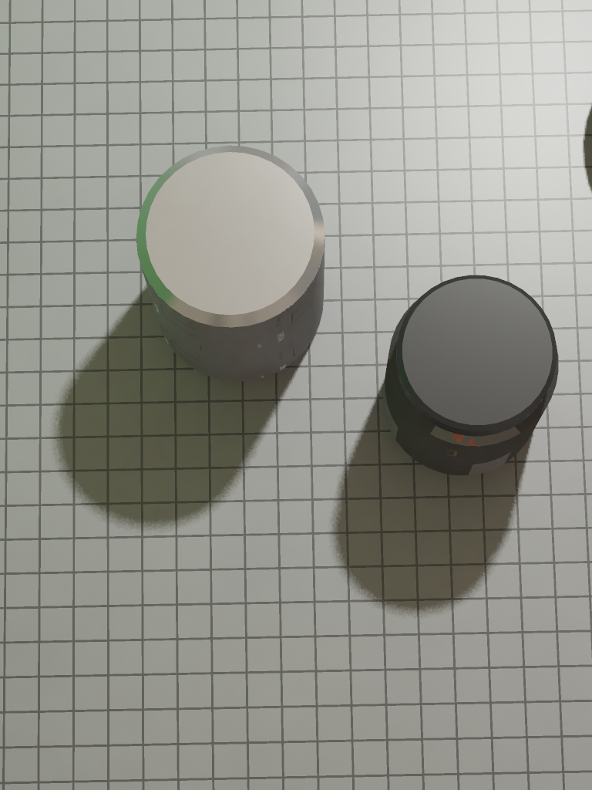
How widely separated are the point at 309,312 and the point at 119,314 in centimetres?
10.6

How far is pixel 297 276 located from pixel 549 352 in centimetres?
10.3

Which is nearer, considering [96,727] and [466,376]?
[466,376]

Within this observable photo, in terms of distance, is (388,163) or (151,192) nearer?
(151,192)

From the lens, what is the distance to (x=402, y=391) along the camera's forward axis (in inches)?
33.20

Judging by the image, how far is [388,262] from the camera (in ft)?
3.073

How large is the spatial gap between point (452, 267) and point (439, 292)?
10.4 centimetres

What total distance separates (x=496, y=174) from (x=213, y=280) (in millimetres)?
180

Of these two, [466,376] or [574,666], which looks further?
[574,666]

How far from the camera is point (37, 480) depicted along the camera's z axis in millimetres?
918

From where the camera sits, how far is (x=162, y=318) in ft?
2.859

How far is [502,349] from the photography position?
0.829 metres

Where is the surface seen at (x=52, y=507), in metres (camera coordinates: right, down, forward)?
(-0.105, 0.049, 0.916)

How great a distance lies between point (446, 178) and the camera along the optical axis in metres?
0.944

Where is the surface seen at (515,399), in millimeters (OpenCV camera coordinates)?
(86, 2, 825)

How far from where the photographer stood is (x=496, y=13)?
3.149 ft

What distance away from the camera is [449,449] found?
855 mm
